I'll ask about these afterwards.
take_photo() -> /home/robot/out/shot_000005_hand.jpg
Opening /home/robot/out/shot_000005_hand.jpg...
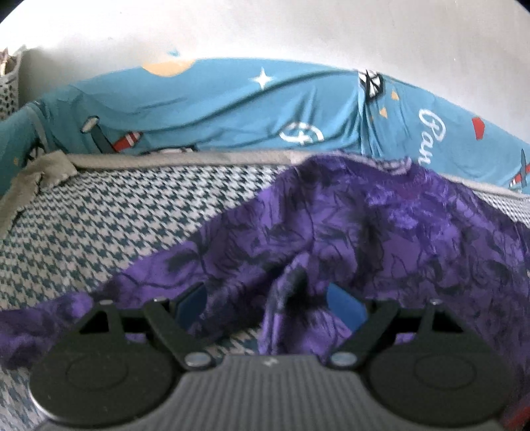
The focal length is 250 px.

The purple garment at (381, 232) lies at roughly 0.31 m from the camera.
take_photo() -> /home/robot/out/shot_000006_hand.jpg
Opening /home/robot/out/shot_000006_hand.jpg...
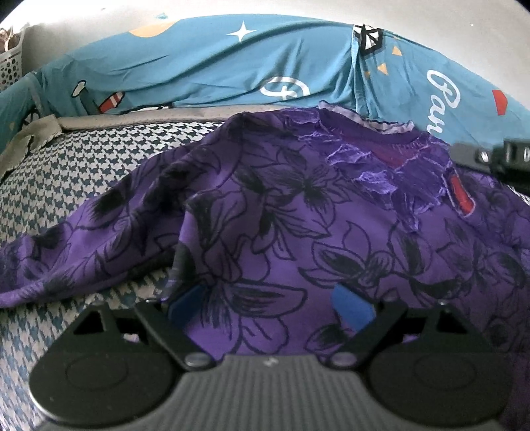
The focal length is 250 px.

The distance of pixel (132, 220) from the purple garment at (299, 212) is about 0.14 m.
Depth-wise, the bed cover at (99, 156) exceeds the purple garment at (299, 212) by 0.06 m.
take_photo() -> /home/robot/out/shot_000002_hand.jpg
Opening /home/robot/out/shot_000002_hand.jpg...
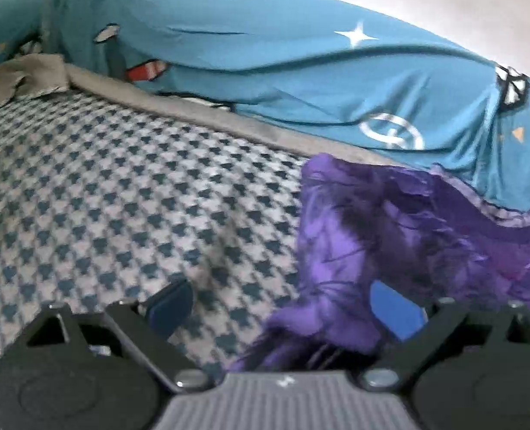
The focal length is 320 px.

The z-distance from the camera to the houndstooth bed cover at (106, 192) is 0.25 m.
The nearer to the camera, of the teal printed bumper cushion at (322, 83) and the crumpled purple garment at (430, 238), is the crumpled purple garment.
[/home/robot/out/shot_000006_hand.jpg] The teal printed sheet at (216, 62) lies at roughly 0.32 m from the camera.
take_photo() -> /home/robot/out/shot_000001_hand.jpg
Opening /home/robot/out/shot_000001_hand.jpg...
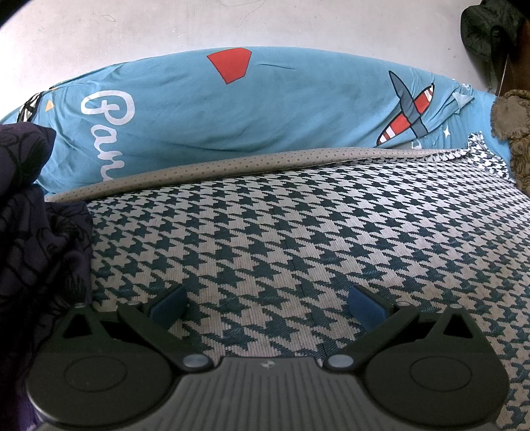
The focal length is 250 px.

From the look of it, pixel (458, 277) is 0.15 m from the camera.
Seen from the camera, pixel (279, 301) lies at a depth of 0.14 m.
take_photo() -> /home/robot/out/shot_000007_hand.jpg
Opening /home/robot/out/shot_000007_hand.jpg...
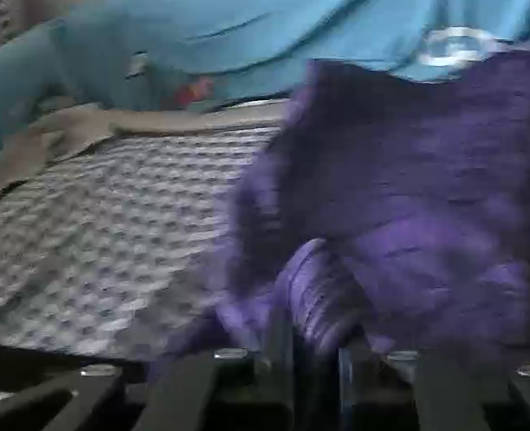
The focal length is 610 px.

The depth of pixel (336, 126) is 0.42 m.
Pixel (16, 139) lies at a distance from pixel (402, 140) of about 0.54 m.
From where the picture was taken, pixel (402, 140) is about 0.40 m away.
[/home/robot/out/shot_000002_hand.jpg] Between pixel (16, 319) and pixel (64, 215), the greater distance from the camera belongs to pixel (64, 215).
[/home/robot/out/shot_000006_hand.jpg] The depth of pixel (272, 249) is 0.20 m.
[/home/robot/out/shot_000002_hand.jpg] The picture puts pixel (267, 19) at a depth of 0.33 m.
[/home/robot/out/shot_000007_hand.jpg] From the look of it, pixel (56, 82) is 0.78 m from the camera.
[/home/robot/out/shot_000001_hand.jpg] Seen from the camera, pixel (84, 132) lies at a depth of 0.23 m.
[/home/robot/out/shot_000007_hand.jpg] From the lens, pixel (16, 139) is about 0.74 m away.
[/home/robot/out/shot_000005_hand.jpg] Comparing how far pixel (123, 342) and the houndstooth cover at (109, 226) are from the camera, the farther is the houndstooth cover at (109, 226).
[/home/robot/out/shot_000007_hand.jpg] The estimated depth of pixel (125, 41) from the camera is 0.80 m.
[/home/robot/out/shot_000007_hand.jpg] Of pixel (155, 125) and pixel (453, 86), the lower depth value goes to pixel (453, 86).
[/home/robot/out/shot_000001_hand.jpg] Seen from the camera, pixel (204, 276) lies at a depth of 0.16 m.
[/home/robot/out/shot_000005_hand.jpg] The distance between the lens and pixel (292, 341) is 0.20 m.
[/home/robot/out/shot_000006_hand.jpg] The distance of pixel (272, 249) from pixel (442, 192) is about 0.22 m.
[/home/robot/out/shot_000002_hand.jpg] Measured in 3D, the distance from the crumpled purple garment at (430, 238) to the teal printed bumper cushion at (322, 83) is 0.20 m.
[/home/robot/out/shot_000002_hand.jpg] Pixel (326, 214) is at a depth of 0.22 m.
